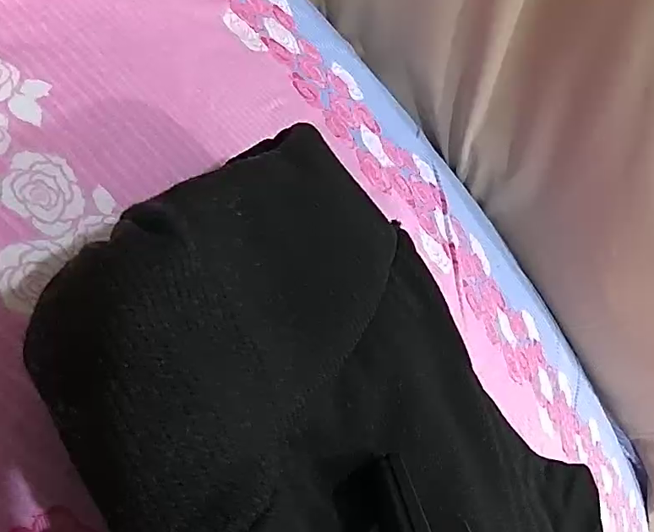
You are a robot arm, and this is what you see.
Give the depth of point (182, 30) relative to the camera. The estimated depth of point (182, 30) from the camera is 24.1 cm.
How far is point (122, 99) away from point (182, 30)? The 3D distance between point (122, 99) and point (182, 30) comes to 8.8 cm.
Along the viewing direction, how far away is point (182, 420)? Point (182, 420) sits 9.2 cm from the camera.
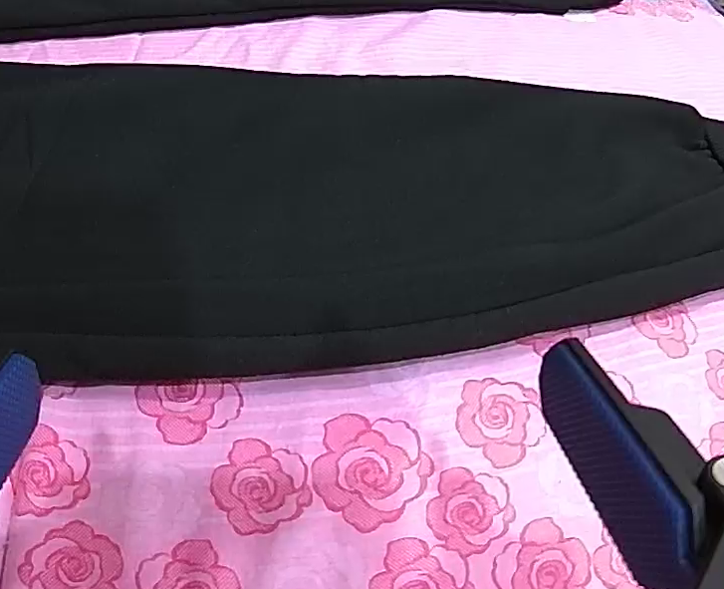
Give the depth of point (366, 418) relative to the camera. The estimated depth of point (366, 418) from the camera is 21.6 cm.
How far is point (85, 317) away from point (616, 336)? The 3D distance between point (85, 317) and point (616, 336) comes to 21.6 cm.
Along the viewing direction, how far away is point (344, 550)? Point (344, 550) sits 18.3 cm from the camera.
